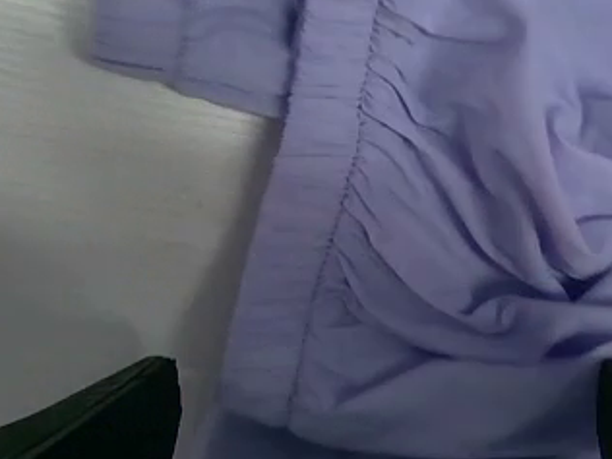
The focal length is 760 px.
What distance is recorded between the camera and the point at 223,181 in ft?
0.521

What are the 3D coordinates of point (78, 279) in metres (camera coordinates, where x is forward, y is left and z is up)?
(0.158, 0.045, -0.010)

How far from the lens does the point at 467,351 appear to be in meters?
0.141

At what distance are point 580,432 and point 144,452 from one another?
0.265 ft

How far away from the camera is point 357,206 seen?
142 millimetres

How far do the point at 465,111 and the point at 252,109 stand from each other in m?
0.042

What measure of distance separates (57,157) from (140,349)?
42mm

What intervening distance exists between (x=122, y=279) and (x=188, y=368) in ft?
0.079

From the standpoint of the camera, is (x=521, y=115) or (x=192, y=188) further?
(x=192, y=188)

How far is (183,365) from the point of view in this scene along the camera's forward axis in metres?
0.166

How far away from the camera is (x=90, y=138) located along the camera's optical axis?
0.498ft

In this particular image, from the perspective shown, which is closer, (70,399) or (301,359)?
(70,399)

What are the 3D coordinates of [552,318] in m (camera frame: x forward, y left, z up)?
(0.137, -0.046, -0.017)

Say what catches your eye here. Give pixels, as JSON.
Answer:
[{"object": "gathered elastic band", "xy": [318, 188]}]

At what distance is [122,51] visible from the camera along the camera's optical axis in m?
0.147

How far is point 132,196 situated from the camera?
156 millimetres

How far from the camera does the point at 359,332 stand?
14.4cm
